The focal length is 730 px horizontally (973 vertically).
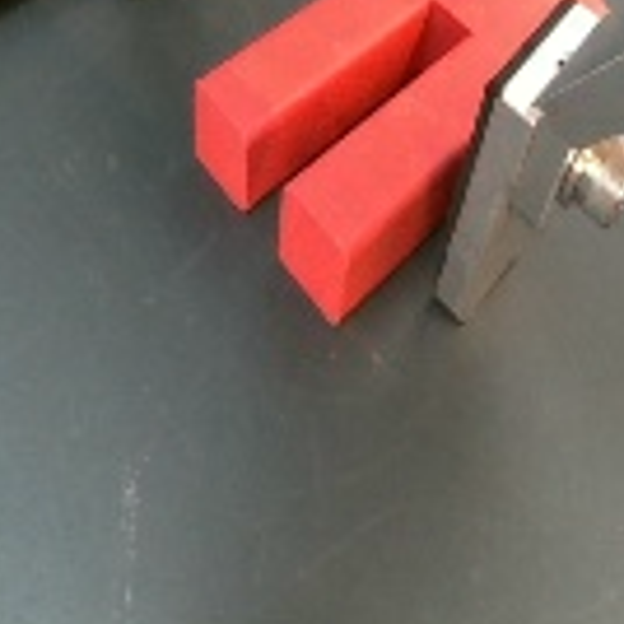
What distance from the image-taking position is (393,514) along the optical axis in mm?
115

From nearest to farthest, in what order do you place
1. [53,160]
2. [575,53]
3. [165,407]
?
[575,53] < [165,407] < [53,160]

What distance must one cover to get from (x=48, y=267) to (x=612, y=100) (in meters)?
0.09

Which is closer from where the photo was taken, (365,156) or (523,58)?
(523,58)

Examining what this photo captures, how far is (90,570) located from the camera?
4.15 inches

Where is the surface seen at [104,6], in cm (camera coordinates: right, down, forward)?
(-4.8, -5.3, 16.1)

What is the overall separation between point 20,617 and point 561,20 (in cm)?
9.8

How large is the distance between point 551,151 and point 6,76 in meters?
0.11

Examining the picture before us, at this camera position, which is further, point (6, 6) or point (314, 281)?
point (6, 6)

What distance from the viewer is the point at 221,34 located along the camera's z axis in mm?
160

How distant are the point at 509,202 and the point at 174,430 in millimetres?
58

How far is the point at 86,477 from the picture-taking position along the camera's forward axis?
0.11 meters

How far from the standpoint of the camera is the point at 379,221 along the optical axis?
0.12 m

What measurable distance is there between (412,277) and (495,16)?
45mm

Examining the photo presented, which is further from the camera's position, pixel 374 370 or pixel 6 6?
pixel 6 6

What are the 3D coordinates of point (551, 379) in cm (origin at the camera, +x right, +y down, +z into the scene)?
(4.0, 0.8, 12.9)

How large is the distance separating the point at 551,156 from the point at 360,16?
0.180 ft

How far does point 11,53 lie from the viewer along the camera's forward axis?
5.94 inches

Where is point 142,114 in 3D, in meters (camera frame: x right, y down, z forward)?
(-0.035, -0.031, 0.147)

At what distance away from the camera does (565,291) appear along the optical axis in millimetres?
138

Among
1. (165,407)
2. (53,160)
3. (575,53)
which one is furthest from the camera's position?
(53,160)

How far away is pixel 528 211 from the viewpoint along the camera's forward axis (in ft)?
0.36

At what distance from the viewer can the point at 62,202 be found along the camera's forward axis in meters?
0.13
